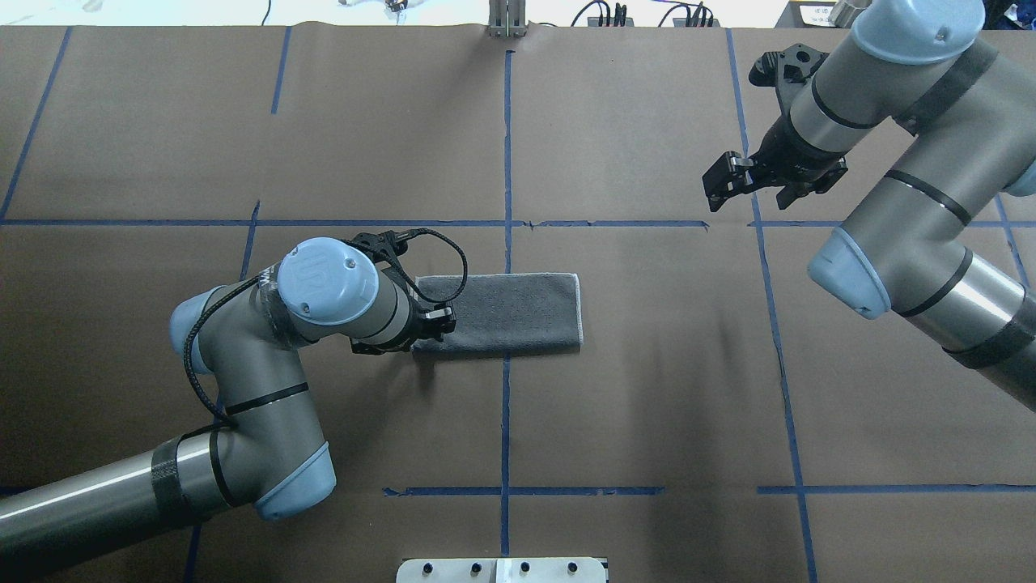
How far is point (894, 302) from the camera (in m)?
0.479
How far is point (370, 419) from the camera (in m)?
0.790
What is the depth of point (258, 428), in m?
0.507
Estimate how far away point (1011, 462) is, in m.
0.775
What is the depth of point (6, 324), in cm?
82.6
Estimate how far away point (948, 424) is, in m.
0.792
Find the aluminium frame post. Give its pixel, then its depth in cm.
(507, 18), 99.1 cm
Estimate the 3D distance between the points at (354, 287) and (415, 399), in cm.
34.3
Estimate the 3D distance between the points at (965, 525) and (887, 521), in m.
0.102
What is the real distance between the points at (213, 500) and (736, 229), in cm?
78.1
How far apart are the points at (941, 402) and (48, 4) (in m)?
1.798
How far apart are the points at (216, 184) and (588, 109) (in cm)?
63.0
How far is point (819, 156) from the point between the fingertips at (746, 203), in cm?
16.1
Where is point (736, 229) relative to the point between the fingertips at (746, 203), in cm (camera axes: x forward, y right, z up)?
17.0, 5.1, -1.5
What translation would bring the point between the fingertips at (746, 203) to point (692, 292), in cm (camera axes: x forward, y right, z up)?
13.5, -2.9, -11.4
